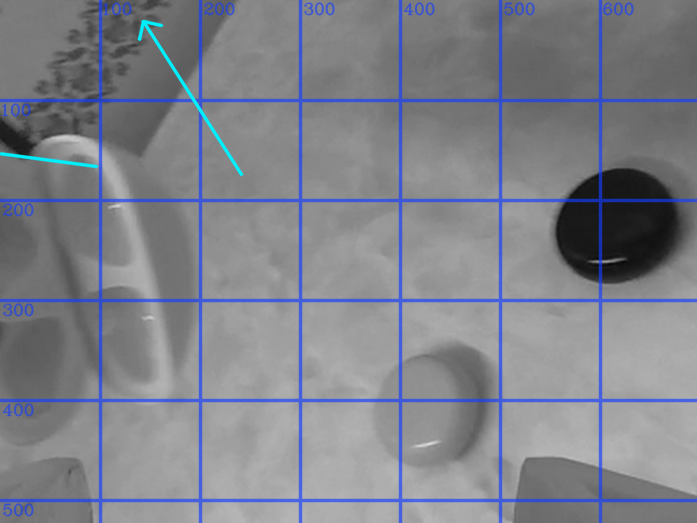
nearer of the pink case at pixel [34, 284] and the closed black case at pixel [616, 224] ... The pink case.
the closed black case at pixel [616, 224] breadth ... 4.8 centimetres.
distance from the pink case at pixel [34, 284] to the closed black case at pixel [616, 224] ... 23.5 centimetres.
